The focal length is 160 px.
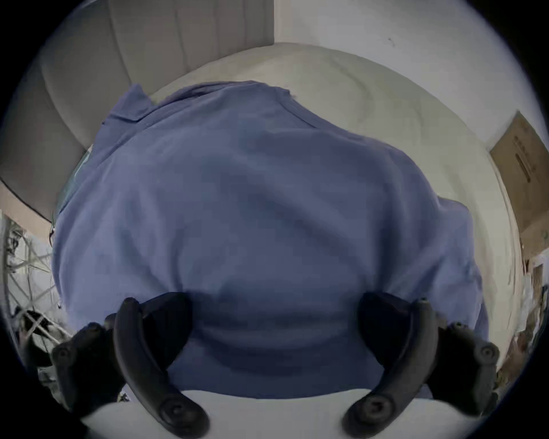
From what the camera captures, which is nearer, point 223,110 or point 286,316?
point 286,316

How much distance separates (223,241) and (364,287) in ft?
0.30

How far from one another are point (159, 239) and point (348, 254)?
124 millimetres

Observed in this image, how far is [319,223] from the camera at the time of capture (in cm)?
9.4

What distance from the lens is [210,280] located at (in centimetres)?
8.8

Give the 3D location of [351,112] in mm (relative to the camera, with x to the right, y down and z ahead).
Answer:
(89, -125, 148)

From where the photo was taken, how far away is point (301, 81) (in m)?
0.18

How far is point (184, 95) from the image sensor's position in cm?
14.4

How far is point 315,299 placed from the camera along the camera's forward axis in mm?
86

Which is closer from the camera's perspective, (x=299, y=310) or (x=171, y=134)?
(x=299, y=310)

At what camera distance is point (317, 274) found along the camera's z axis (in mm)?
87

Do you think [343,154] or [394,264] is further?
[343,154]

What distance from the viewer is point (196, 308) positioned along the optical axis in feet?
0.28

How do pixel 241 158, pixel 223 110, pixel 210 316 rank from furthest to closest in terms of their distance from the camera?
1. pixel 223 110
2. pixel 241 158
3. pixel 210 316

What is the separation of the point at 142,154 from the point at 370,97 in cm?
30.9

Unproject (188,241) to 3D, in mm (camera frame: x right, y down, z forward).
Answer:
(-55, 13, 94)

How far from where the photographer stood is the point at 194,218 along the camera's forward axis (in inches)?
3.82

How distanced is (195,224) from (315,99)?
190 mm

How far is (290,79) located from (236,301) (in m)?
0.28

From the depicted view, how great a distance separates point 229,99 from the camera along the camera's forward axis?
0.440 feet

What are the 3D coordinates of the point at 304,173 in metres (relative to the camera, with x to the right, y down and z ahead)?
(0.020, -0.031, 0.104)

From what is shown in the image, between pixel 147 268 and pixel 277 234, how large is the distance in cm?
9.6

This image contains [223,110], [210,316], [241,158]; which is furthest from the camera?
[223,110]
